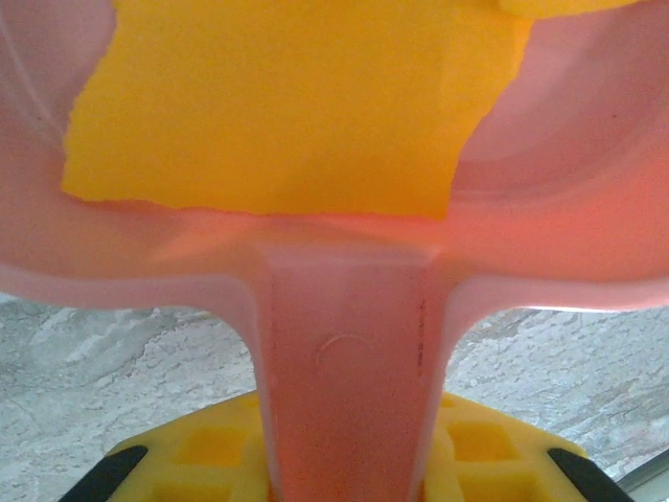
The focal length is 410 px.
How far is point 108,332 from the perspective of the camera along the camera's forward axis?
109 mm

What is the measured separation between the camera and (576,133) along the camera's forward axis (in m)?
0.07

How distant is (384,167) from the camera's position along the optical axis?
0.234 ft

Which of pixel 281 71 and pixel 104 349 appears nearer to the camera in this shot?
pixel 281 71

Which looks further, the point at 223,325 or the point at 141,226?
the point at 223,325

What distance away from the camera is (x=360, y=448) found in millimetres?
62

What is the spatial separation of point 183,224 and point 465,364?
0.10m

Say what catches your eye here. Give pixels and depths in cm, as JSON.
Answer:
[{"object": "dustpan", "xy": [345, 356], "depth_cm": 5.8}]

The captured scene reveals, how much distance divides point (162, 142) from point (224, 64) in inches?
0.69

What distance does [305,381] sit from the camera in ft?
0.19

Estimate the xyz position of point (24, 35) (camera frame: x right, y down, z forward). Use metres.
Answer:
(-0.055, -0.038, 0.071)

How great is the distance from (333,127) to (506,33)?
3.4 centimetres

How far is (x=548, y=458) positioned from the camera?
0.06m

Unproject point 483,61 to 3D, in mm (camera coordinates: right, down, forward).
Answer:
(25, -33, 70)

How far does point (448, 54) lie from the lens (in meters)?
0.07

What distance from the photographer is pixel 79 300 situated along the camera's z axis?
53 millimetres

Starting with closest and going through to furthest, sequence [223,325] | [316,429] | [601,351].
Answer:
1. [316,429]
2. [223,325]
3. [601,351]
